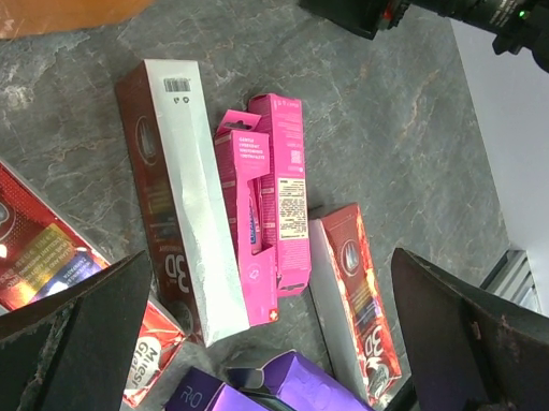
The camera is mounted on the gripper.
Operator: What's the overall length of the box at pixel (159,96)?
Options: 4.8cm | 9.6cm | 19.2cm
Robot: 19.2cm
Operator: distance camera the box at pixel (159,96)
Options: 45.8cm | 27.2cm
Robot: 27.2cm
